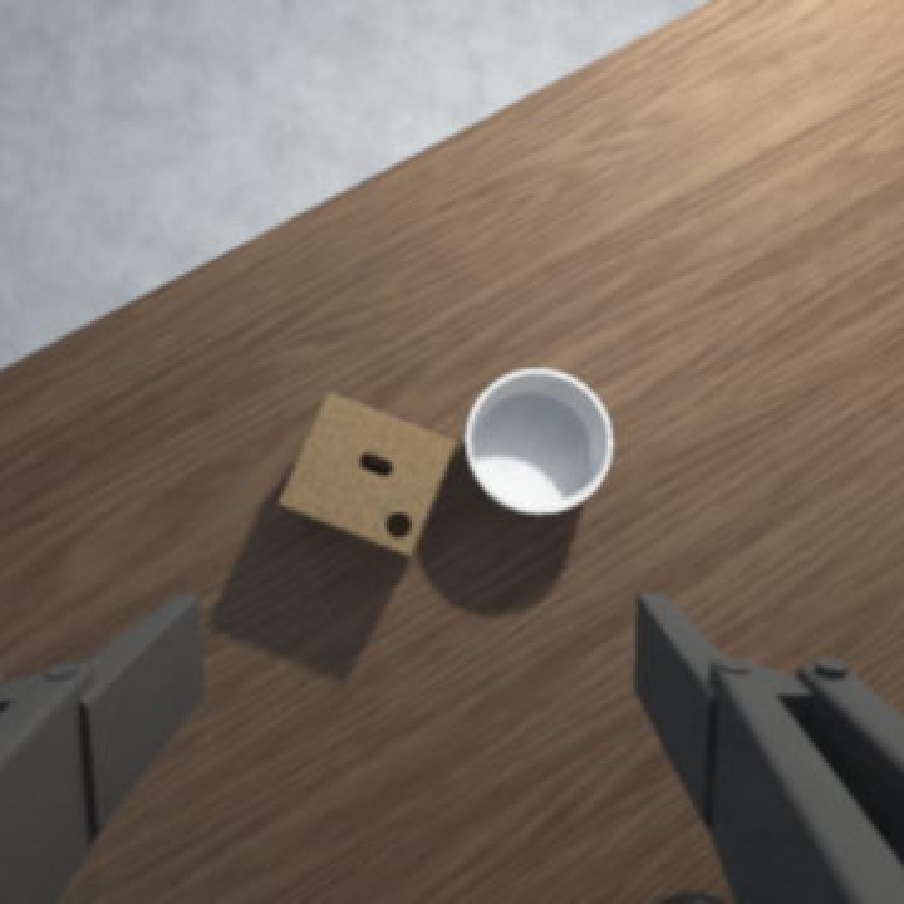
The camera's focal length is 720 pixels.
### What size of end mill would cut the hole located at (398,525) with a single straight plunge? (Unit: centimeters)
1.8 centimeters

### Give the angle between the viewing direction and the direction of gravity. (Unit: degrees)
11 degrees

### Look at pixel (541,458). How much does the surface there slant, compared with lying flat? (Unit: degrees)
0 degrees

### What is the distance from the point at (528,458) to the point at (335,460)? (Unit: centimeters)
14.2 centimeters

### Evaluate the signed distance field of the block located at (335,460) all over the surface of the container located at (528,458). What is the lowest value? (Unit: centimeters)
0.7 centimeters

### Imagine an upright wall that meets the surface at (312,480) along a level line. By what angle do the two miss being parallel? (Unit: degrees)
90 degrees

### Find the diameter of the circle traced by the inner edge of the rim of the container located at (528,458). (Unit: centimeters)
9.5 centimeters

